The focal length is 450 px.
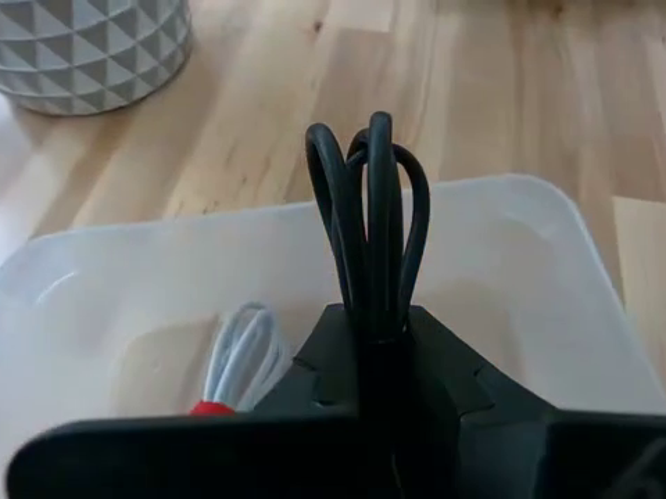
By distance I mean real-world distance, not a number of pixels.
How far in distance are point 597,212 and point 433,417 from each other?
0.19 m

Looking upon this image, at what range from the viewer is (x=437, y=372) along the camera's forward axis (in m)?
0.07

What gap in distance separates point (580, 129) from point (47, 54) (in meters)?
0.28

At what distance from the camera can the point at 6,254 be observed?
0.23m

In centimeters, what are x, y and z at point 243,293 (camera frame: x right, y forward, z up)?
(-4.1, 20.6, -2.0)

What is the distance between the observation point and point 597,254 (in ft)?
0.67

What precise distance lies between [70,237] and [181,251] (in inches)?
2.33

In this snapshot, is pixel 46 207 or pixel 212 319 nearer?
pixel 212 319

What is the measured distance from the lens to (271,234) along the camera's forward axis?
0.724ft

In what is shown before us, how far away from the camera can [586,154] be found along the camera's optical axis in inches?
9.18

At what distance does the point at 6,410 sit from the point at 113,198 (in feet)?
0.35

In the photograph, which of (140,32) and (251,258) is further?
(140,32)

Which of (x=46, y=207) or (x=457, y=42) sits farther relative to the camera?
(x=457, y=42)

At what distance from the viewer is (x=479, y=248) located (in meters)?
0.21

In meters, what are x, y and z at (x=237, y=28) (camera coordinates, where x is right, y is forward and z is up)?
(-0.065, 0.308, 0.151)

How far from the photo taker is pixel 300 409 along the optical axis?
61 millimetres

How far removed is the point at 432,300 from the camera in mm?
198

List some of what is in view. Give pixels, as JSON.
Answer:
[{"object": "clear tub", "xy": [554, 279]}, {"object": "black cable", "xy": [372, 223]}, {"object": "red-and-white cable", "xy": [242, 363]}]
